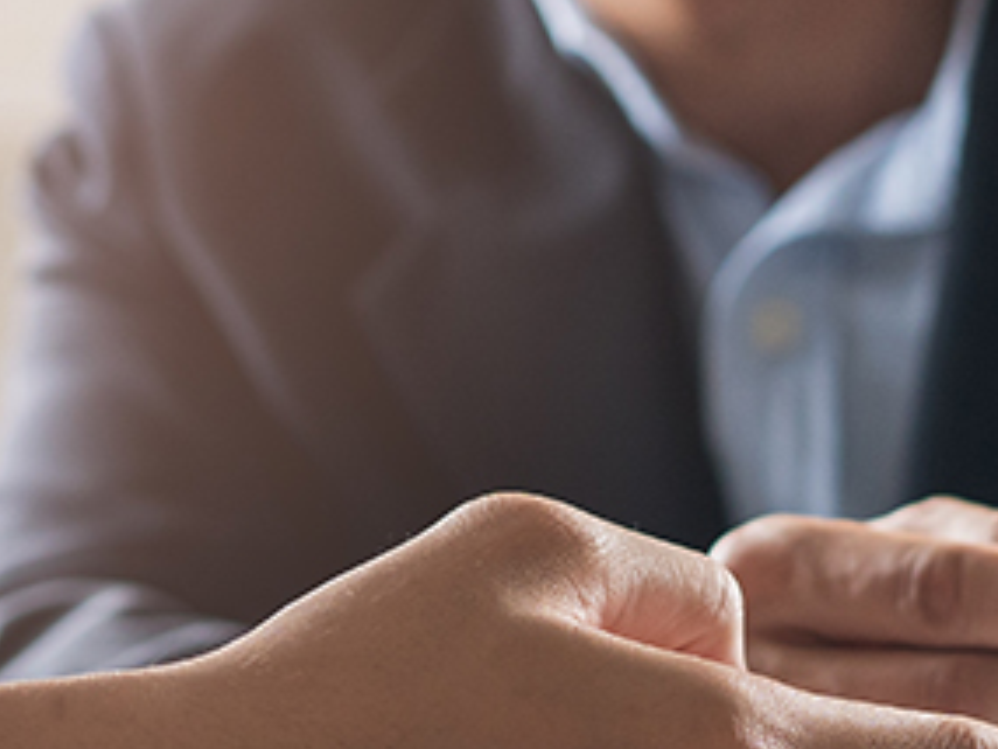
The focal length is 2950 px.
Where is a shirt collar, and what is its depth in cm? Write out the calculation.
Pixel: (884, 152)
Opposite edges: (565, 57), (975, 54)
Span in pixels = sqrt((975 - 565)**2 + (57 - 54)**2) = 410 px
Physical span ~ 13.7 cm
Distance = focal length * physical span / span in pixels = 2950 * 13.7 / 410 = 98.6 cm
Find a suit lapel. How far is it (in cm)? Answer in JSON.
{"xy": [534, 271], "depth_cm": 97.1}
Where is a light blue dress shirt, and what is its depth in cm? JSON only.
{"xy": [810, 250], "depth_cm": 96.0}
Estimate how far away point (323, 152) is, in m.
1.026
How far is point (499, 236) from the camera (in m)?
0.977
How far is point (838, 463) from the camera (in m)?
0.972
